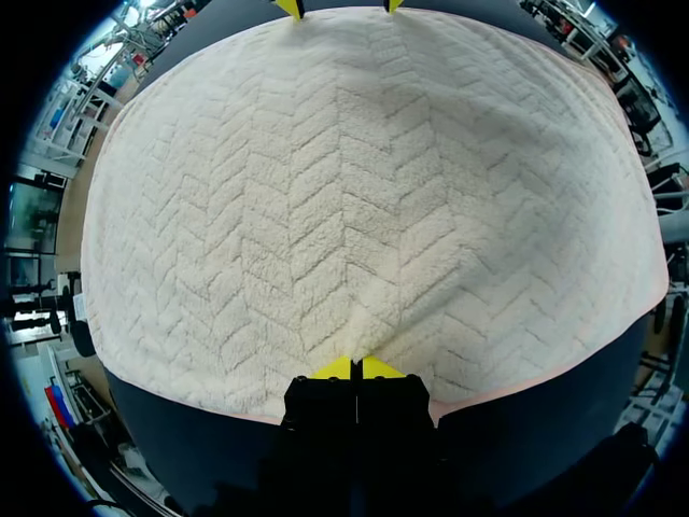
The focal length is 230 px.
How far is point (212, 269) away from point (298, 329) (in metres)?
0.056

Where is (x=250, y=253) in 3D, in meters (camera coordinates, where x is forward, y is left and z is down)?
(0.103, 0.050, -0.006)

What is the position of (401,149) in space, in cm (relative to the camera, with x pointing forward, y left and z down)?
(10.0, -2.3, -5.8)

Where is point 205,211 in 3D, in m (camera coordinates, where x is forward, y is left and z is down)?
(0.104, 0.082, -0.030)

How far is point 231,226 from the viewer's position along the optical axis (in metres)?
0.103

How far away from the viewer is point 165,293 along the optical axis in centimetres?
10.7

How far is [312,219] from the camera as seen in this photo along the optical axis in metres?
0.102

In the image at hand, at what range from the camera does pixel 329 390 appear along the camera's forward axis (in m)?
0.077

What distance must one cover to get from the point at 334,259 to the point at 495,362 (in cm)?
10.1

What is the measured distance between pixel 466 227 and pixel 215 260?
0.127 metres

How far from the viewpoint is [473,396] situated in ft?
0.320

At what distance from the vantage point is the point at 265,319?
0.104 metres

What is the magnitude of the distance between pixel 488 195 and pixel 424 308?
6.6 cm

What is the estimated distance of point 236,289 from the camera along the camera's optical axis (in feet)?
0.344

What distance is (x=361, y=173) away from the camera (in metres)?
0.101

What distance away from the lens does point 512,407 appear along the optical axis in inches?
3.74

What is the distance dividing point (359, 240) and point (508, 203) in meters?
0.083

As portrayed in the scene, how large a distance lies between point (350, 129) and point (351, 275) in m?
0.073
